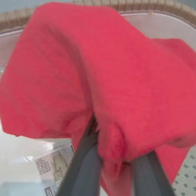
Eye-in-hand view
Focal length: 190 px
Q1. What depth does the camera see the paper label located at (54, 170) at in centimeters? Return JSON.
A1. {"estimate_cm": 26}

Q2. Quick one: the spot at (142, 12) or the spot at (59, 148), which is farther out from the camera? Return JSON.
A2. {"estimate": "spot at (59, 148)"}

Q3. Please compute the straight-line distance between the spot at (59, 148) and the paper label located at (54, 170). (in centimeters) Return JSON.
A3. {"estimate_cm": 3}

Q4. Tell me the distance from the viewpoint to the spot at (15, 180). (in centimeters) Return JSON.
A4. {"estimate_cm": 25}

